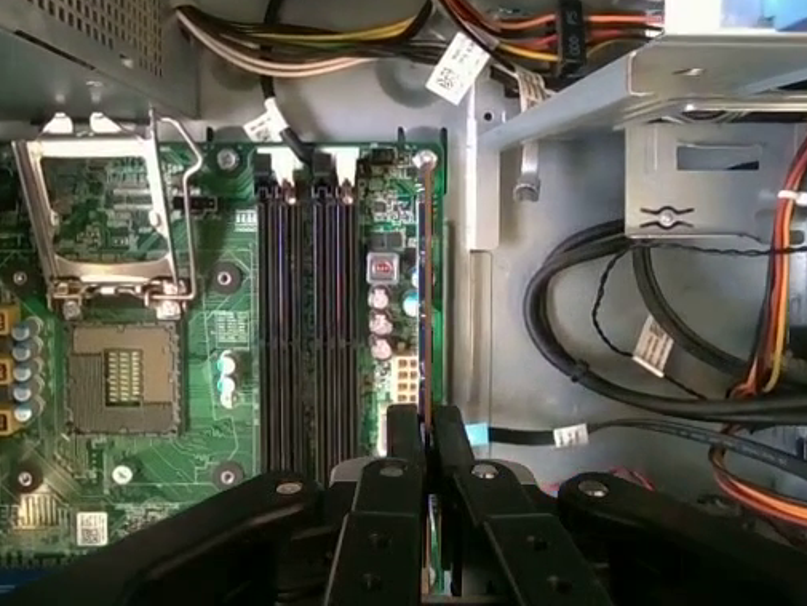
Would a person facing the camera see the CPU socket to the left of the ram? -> no
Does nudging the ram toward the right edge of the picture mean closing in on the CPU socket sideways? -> no
